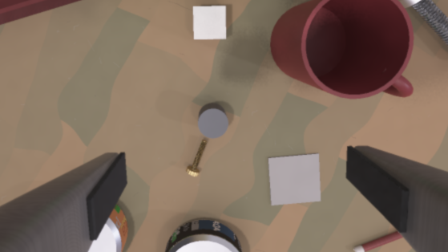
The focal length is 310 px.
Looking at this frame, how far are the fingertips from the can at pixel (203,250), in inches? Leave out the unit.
8.9
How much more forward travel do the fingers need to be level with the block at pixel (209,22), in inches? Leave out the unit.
6.6
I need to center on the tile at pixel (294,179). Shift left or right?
right
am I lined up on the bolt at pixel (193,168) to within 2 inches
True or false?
False.
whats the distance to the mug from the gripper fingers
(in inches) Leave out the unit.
9.2
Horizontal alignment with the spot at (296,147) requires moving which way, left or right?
right
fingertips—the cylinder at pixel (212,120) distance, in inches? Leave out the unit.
6.7
